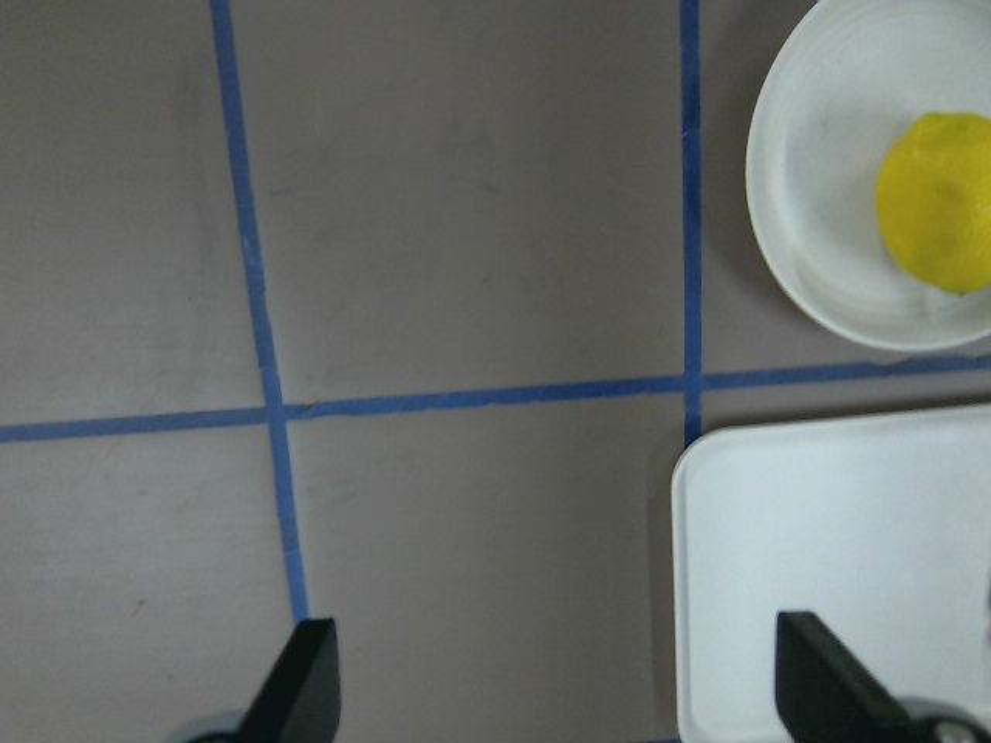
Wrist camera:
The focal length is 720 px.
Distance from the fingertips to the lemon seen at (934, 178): 297 mm.
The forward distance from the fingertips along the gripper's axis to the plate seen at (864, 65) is 236 mm.
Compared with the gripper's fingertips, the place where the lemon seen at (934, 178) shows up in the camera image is higher.
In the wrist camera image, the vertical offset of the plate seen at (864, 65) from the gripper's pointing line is 192 mm up.
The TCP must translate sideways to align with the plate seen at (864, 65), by 178 mm to the right.
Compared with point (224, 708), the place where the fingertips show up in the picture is higher.
